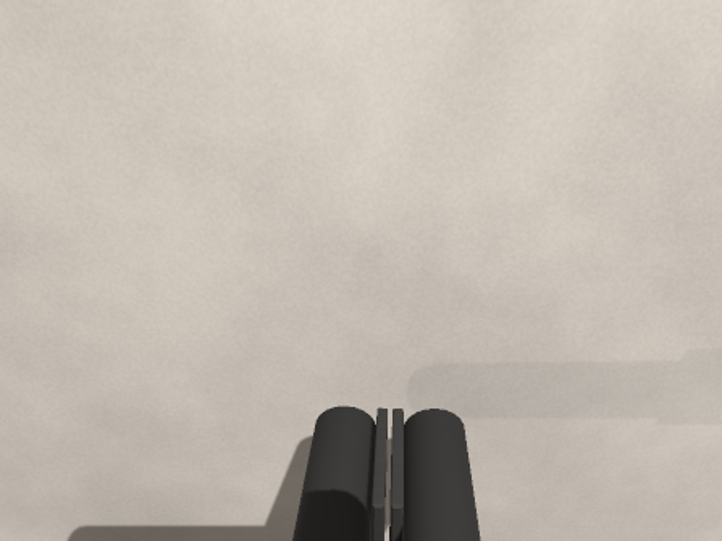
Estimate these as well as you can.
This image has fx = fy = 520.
the point at (679, 136) compared to the point at (228, 475), nearer ... The point at (679, 136).
the point at (60, 18) compared to the point at (604, 364), nearer ... The point at (60, 18).
the point at (661, 201) depth from viewpoint ... 100 mm.
